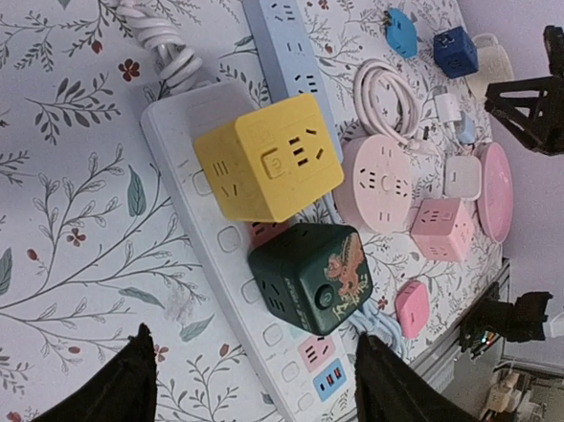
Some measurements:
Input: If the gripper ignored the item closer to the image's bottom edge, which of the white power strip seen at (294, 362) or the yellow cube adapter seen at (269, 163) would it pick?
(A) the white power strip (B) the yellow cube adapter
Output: B
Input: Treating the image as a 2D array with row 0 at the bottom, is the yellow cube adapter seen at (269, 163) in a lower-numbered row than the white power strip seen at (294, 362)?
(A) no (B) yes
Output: A
